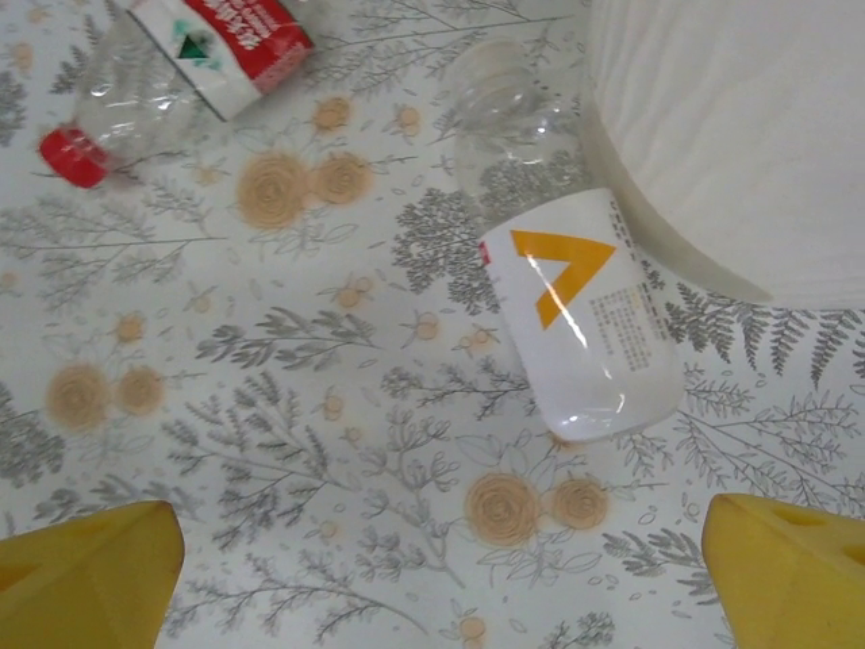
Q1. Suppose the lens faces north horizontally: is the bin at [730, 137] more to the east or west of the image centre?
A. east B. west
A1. A

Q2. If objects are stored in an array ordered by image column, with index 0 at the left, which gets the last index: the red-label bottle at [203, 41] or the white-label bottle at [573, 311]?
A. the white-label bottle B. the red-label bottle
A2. A

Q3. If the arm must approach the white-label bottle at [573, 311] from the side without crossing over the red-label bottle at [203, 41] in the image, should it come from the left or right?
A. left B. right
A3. B

